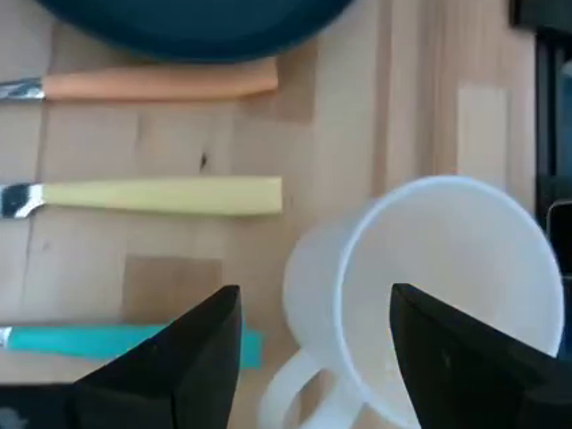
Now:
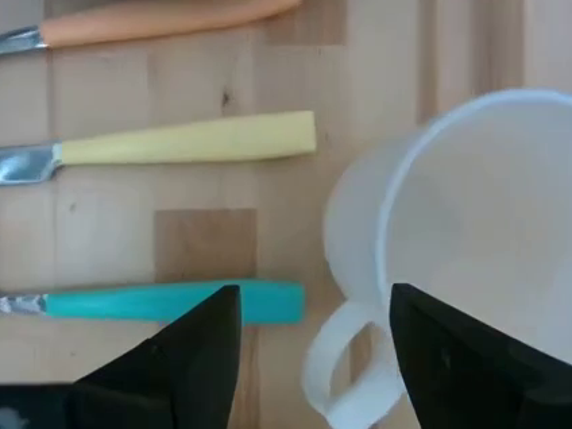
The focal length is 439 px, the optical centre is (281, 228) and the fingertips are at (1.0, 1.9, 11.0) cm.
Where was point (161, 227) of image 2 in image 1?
[130, 270]
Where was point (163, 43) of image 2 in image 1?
[154, 108]
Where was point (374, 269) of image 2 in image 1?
[334, 314]
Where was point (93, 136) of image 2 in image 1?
[78, 181]
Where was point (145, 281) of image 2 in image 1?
[108, 321]
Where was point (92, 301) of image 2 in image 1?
[55, 337]
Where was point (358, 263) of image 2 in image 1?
[315, 311]
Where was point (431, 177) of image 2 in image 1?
[378, 245]
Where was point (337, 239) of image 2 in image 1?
[297, 291]
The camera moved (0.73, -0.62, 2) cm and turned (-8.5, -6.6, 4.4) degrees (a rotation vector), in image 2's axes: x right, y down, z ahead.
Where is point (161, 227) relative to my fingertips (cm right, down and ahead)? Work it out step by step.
Match in image 1: (130, 270)
Lens distortion: small
Corrected for the turn = (130, 270) rotated by (8.5, 6.6, -4.4) degrees = (186, 214)
Parallax in x = 186 - 161 = 25 px
Pixels from centre = 186 - 281 = -95 px
Depth = (focal length * move right - pixels from centre * move ahead) / parallax = (439 * 0.73 - (-95) * 2) / 25 = (320.47 - (-190)) / 25 = 510.47 / 25 = 20.4 cm
Right of the camera = (x - centre x) * depth / focal length = (161 - 281) * 20.4 / 439 = -5.6 cm
Down from the camera = (y - centre y) * depth / focal length = (227 - 228) * 20.4 / 439 = 0.0 cm
Offset = (right, down, depth) - fingertips = (-5.6, 0.0, 20.4) - (1.0, 1.9, 11.0) = (-6.6, -1.9, 9.4) cm
Between the fingers? no
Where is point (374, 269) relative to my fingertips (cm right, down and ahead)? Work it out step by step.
Match in image 1: (334, 314)
Lens distortion: small
Corrected for the turn = (334, 314) rotated by (8.5, 6.6, -4.4) degrees = (389, 243)
Parallax in y = 243 - 269 = -26 px
Pixels from centre = 243 - 228 = 15 px
Depth = (focal length * move down - pixels from centre * move ahead) / parallax = (439 * (-0.62) - 15 * 2) / (-26) = (-272.18 - 30) / (-26) = -302.18 / (-26) = 11.6 cm
Right of the camera = (x - centre x) * depth / focal length = (374 - 281) * 11.6 / 439 = 2.5 cm
Down from the camera = (y - centre y) * depth / focal length = (269 - 228) * 11.6 / 439 = 1.1 cm
Offset = (right, down, depth) - fingertips = (2.5, 1.1, 11.6) - (1.0, 1.9, 11.0) = (1.5, -0.8, 0.6) cm
Between the fingers? maybe
